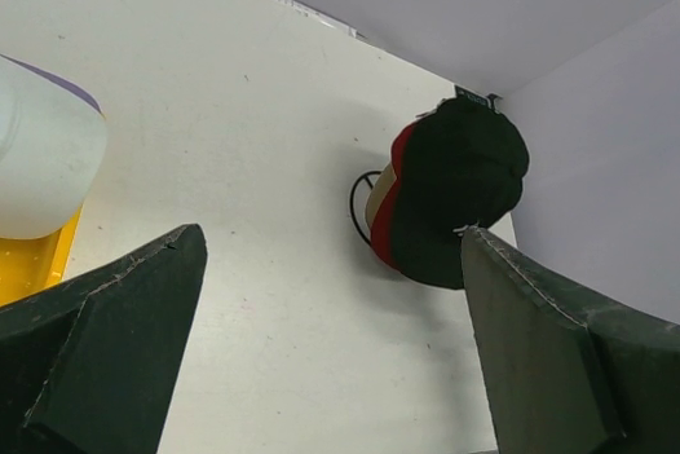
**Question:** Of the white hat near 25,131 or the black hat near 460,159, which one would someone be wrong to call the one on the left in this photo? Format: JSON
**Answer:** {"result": "the black hat"}

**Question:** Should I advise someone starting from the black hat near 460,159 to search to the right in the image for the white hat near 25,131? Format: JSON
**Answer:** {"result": "no"}

